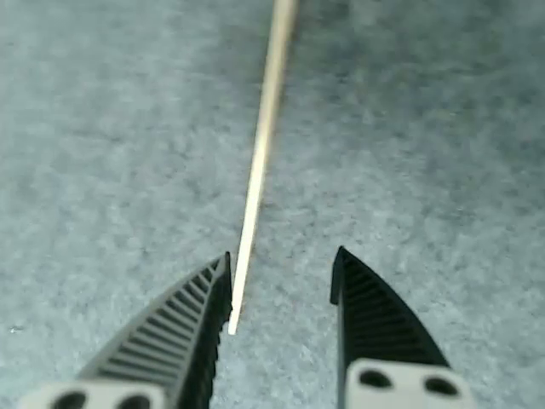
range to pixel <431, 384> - 7.6 cm
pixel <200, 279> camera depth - 11.3 cm
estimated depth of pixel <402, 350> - 8.6 cm
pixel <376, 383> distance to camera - 7.6 cm
